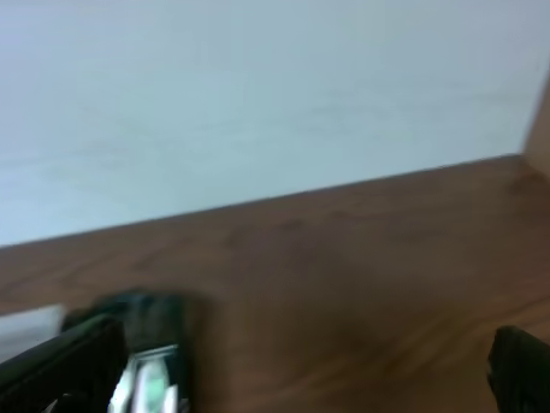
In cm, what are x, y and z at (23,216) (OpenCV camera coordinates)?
(-37.1, 1.4, 60.5)

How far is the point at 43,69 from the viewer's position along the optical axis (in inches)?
18.97

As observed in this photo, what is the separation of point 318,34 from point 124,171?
1.090 ft

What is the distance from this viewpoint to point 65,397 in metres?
0.08

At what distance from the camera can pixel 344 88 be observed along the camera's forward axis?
0.56 m

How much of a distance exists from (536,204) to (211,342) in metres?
0.53

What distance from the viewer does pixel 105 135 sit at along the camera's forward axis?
1.781 feet

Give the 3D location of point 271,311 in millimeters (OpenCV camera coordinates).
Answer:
(-4, 133, 498)

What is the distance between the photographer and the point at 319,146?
0.61 metres

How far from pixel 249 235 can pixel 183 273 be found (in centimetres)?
11.4

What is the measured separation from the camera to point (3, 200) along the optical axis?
582 mm

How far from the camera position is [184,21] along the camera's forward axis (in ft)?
1.55

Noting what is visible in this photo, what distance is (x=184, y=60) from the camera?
0.50 m

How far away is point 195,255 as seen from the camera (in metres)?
0.59

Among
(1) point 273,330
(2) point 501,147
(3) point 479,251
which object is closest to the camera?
(1) point 273,330

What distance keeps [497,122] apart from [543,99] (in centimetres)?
8.0

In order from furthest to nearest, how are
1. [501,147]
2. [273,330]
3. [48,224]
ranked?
[501,147] → [48,224] → [273,330]

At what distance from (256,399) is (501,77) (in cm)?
58.0

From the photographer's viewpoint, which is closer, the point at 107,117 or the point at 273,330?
the point at 273,330

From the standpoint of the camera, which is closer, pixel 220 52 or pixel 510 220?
pixel 220 52

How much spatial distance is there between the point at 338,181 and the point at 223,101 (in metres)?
0.24

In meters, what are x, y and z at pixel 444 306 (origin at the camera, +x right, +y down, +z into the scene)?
(0.210, 0.124, 0.467)

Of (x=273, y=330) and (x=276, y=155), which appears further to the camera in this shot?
(x=276, y=155)
